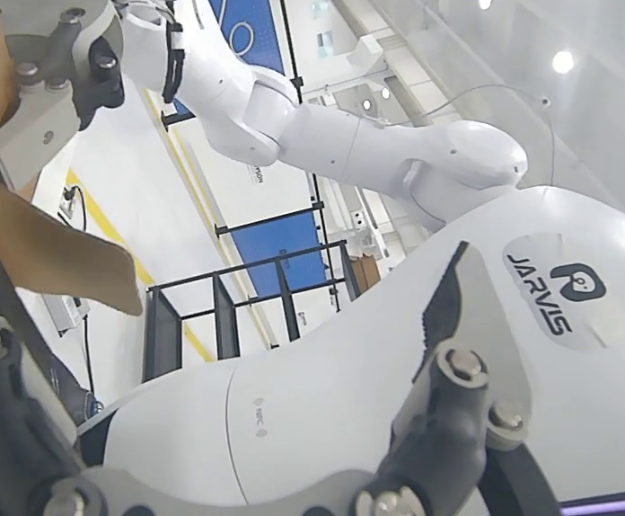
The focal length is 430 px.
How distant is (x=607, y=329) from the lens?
32.3 cm

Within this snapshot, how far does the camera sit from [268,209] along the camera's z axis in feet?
13.461

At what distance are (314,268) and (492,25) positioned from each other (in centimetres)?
366.3

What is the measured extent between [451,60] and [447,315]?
6.187 metres

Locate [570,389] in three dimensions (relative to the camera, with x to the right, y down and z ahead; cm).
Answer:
(17.0, 8.7, 31.8)

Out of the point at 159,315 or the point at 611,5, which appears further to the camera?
the point at 611,5

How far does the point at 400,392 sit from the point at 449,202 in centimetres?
25.8

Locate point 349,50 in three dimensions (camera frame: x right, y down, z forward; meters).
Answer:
(0.538, -2.893, 5.975)

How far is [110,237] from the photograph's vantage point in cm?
192.3

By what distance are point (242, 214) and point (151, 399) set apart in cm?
365.6

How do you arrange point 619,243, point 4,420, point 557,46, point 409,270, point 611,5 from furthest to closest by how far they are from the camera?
point 557,46 > point 611,5 > point 409,270 > point 619,243 > point 4,420

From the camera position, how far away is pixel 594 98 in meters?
4.335

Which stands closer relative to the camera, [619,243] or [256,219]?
[619,243]

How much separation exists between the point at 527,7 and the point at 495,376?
5486mm

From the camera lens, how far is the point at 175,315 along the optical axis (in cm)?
242.0

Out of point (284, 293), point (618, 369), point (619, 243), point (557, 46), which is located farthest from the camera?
point (557, 46)

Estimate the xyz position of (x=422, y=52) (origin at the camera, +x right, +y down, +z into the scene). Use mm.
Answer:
(1473, -2733, 5828)

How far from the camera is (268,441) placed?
1.432 ft

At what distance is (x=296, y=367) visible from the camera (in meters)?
0.472

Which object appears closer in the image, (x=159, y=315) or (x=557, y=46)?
(x=159, y=315)

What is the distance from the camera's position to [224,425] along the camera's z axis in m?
0.457

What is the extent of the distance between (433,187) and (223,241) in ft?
12.298

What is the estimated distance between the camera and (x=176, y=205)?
124.46 inches
